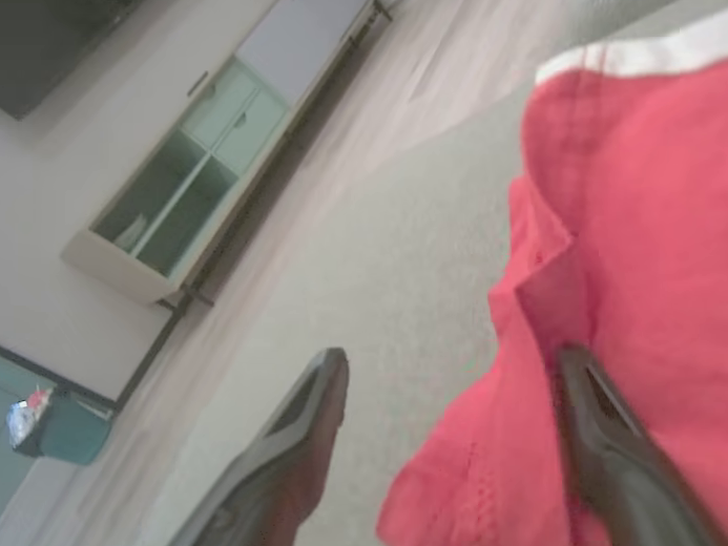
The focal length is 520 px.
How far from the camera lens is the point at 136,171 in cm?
210.8

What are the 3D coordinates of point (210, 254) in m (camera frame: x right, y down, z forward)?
(-0.636, -0.071, 2.323)

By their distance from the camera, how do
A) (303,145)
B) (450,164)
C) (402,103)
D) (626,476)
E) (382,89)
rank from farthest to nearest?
1. (303,145)
2. (382,89)
3. (402,103)
4. (450,164)
5. (626,476)

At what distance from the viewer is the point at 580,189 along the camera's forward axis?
118 millimetres

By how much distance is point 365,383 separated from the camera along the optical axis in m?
0.25

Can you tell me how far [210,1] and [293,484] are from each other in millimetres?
3046

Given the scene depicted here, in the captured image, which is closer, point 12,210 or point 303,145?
point 12,210

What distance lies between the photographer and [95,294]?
2219mm

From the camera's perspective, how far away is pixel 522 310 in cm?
10.0

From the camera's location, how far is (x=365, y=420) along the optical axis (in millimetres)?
229

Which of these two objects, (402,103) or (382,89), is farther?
(382,89)

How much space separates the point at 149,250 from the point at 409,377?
206.3 cm

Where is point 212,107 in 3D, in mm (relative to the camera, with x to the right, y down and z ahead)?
(-603, -667, 2289)

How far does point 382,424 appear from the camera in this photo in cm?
21.7

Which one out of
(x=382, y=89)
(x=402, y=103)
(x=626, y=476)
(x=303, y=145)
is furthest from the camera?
(x=303, y=145)

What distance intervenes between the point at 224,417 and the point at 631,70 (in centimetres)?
34.8

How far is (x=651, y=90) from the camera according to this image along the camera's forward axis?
0.373 ft

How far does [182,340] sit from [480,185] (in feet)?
6.67

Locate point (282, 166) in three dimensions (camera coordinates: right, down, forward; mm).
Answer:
(-400, -529, 2758)

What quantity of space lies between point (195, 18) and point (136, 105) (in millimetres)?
566

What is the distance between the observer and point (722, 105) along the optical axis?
3.80 inches

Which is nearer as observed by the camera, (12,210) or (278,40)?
(12,210)
